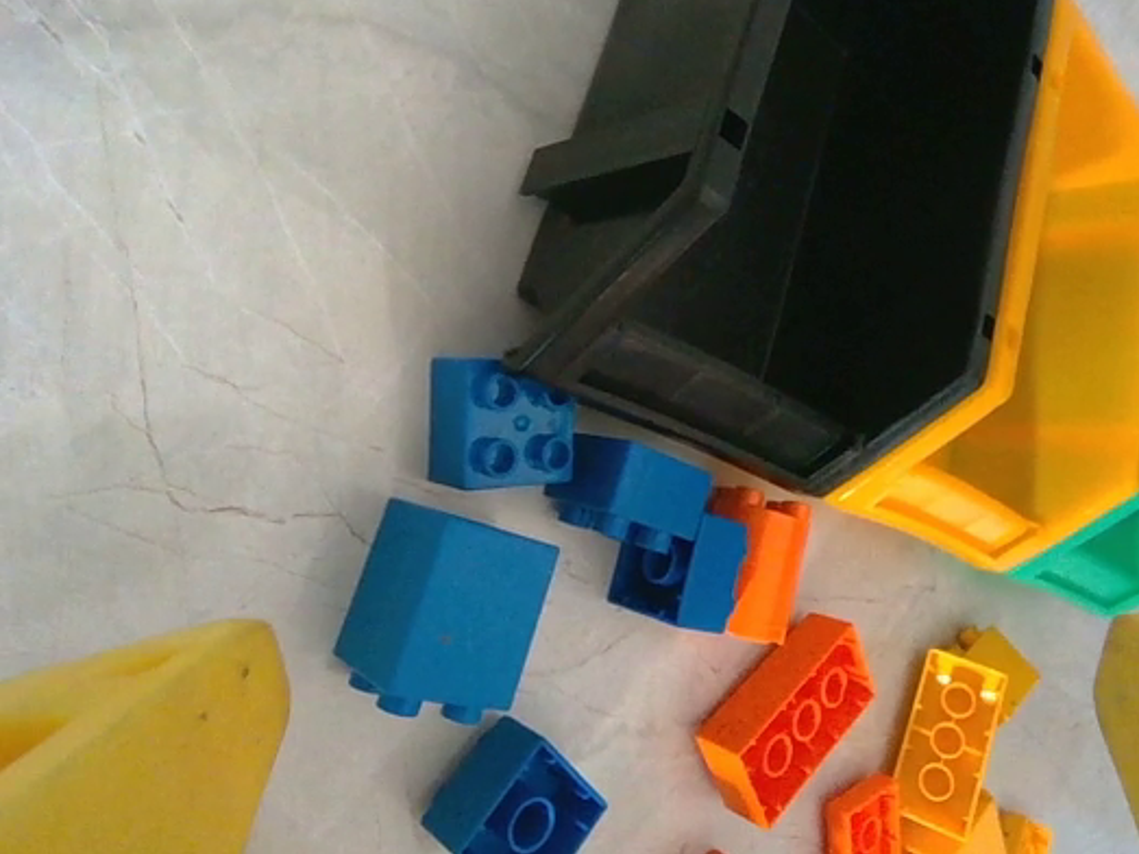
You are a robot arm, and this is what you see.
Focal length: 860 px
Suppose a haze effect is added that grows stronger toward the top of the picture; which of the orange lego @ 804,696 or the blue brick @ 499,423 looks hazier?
the blue brick
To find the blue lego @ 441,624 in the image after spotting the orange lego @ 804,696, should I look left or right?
left
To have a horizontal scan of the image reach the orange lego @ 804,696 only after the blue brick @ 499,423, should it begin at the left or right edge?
left
